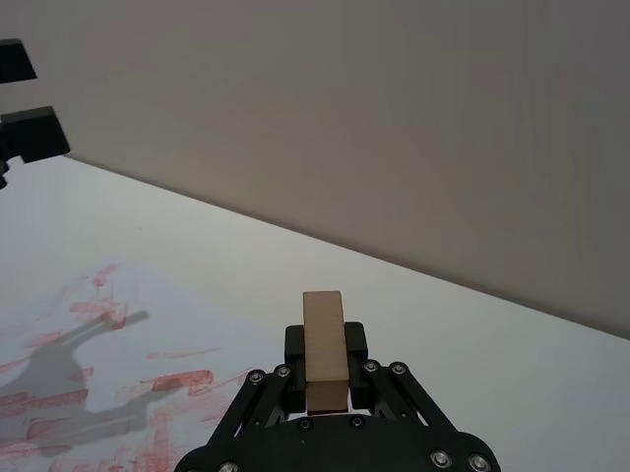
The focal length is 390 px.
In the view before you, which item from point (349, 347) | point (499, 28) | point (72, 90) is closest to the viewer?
point (349, 347)

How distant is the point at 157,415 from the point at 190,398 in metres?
0.02

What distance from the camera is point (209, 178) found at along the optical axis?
20.06 inches

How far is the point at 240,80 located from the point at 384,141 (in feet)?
0.58

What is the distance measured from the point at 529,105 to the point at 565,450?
256mm

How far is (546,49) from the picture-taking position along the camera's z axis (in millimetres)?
293

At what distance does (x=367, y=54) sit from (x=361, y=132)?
71 mm

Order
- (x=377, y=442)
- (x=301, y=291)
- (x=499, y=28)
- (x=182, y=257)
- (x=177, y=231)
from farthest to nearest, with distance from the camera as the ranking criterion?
(x=177, y=231) → (x=182, y=257) → (x=301, y=291) → (x=499, y=28) → (x=377, y=442)

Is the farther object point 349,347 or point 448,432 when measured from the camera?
point 349,347

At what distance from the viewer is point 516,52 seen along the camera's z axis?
303 millimetres

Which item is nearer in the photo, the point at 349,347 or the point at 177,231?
the point at 349,347

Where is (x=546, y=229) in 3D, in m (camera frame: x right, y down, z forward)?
(0.205, -0.006, 0.342)

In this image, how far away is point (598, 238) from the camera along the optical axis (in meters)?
0.33

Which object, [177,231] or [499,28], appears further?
[177,231]

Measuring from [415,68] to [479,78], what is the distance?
0.06 meters

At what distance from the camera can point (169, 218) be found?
1.553ft

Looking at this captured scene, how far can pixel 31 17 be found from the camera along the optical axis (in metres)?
0.52

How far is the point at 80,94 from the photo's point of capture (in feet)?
1.81

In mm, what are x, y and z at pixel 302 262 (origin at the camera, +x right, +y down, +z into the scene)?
(-15, 28, 414)

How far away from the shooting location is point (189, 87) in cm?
46.6

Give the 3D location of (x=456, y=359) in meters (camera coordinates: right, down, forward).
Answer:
(0.113, 0.100, 0.312)

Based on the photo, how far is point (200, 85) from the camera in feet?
1.50

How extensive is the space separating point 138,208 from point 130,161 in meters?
0.12
